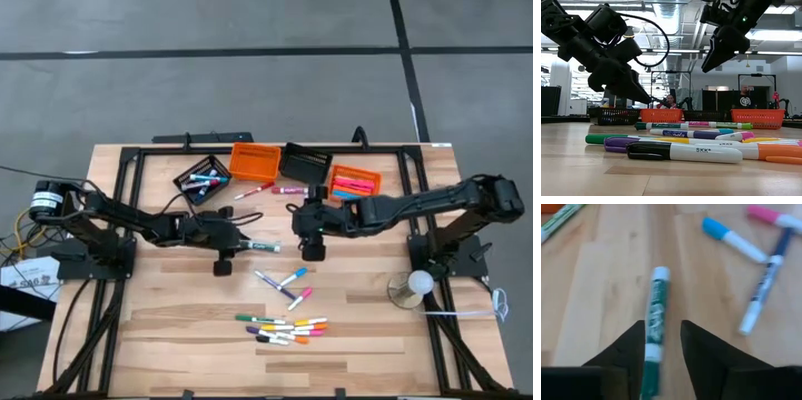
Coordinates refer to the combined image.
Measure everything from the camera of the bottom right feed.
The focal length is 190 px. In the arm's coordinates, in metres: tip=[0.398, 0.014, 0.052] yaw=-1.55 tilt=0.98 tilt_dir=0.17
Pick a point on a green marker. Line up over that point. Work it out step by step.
Green marker: at (655, 316)
Spot straight below the gripper: (675, 360)
Offset right in the picture: about -0.012 m
Offset up in the picture: about 0.033 m
Picture right, in the arm's axes = (cos(yaw), sin(yaw)) = (cos(-1.55), sin(-1.55)) = (0.021, -1.000)
Picture up, in the arm's axes = (-sin(yaw), cos(yaw)) = (1.000, 0.021)
Move = offset right * picture right + offset up * picture up = -0.012 * (0.021, -1.000) + 0.033 * (1.000, 0.021) = (0.033, 0.013) m
Target = tip + move = (0.398, 0.014) + (0.033, 0.013) = (0.431, 0.027) m
Distance to move = sqrt(0.033^2 + 0.013^2) = 0.035 m
Lined up before moving (within 0.02 m)? 0.035 >= 0.02, so no
